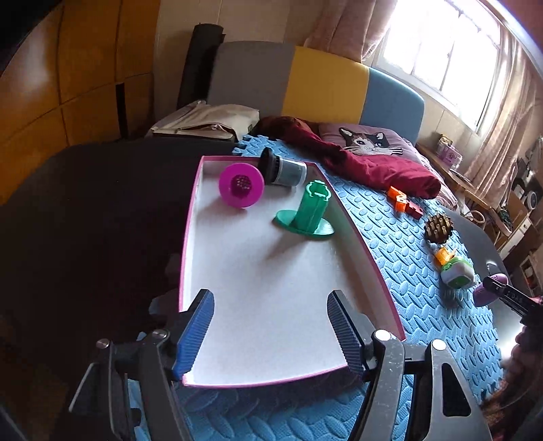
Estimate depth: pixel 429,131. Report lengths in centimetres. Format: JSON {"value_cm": 102.1}
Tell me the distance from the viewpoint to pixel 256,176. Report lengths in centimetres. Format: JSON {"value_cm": 24.9}
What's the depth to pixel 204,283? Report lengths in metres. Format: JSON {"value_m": 0.187}
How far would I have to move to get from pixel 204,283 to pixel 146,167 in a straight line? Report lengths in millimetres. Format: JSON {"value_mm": 300}
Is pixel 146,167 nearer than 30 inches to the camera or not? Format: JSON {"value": true}
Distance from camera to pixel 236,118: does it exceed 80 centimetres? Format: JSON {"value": false}
